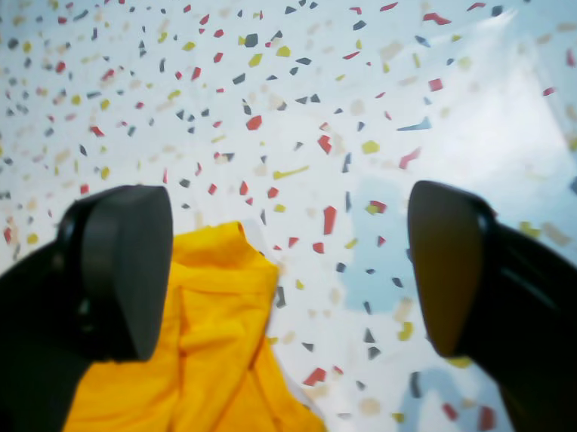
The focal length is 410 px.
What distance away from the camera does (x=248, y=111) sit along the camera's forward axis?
13.10 inches

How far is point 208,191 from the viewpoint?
0.32m

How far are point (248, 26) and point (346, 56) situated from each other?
9.3cm

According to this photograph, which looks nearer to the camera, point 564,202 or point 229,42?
point 564,202

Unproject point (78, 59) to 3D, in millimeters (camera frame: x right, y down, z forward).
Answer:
(-204, -153, 401)

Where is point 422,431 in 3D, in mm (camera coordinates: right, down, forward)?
(79, 127, 242)

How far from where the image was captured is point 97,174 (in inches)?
14.11

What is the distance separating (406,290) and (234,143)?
171 mm

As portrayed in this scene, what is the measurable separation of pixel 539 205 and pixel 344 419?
0.18m

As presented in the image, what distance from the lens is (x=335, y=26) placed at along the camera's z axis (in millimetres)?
327

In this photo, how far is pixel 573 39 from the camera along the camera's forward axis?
0.911ft

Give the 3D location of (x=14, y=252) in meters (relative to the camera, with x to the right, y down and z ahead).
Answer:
(-0.240, 0.032, 0.358)

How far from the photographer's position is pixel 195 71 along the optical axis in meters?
0.36

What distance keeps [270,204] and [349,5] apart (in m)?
0.17

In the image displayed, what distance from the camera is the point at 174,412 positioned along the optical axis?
0.27 metres

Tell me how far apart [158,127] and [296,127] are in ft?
0.41

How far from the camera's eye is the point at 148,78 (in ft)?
1.22

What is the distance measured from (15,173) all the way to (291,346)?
0.31m

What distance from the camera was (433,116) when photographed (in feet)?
0.95
